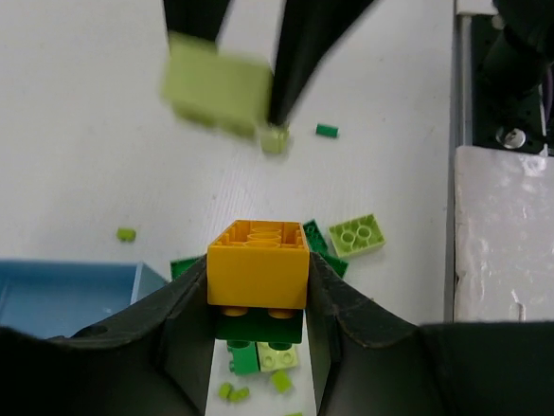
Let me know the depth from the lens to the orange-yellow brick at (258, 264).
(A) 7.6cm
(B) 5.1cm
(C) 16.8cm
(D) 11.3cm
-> (D) 11.3cm
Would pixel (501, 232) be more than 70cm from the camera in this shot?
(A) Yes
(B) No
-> (B) No
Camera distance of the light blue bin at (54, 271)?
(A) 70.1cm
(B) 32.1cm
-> (B) 32.1cm
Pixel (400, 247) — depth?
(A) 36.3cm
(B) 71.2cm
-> (A) 36.3cm
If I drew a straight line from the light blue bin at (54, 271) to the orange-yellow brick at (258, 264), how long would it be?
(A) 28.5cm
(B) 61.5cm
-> (A) 28.5cm
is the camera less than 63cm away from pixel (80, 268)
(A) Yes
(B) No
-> (A) Yes
